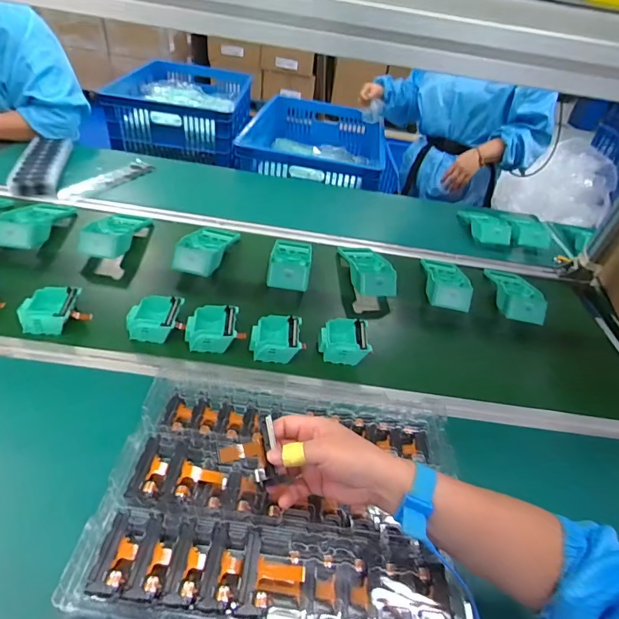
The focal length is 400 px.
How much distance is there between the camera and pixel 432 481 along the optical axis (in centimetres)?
38.0

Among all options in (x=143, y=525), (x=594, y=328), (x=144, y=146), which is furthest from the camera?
(x=144, y=146)

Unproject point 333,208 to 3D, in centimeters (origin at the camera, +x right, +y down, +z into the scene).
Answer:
(8.4, -35.1, 140.1)

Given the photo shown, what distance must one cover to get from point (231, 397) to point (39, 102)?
3.808 ft

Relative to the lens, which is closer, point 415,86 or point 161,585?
point 161,585

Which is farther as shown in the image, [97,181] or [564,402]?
[97,181]

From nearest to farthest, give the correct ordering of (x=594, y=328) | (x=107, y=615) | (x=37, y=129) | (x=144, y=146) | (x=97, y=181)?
1. (x=107, y=615)
2. (x=594, y=328)
3. (x=97, y=181)
4. (x=37, y=129)
5. (x=144, y=146)

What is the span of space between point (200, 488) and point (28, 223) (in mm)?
654

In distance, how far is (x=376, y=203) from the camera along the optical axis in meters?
1.342

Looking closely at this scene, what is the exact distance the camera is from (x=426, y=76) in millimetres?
1595

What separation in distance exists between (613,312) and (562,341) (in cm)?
26.4

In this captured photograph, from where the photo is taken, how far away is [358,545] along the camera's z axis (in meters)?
0.427

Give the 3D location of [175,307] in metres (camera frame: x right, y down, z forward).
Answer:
(-0.224, -0.004, 0.676)

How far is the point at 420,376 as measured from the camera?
0.928 metres

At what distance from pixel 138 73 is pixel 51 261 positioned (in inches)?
64.72

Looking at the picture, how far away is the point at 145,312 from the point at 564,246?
129.4cm

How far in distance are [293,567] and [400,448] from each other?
0.194 metres

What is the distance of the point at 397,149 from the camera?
1.853m

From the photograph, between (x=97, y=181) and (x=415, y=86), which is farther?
(x=415, y=86)

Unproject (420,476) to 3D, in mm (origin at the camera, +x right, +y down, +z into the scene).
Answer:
(104, 157, 379)

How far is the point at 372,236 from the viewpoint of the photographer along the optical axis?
1355 millimetres

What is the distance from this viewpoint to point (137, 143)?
1.645 meters

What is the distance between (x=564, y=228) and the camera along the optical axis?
135.9 centimetres
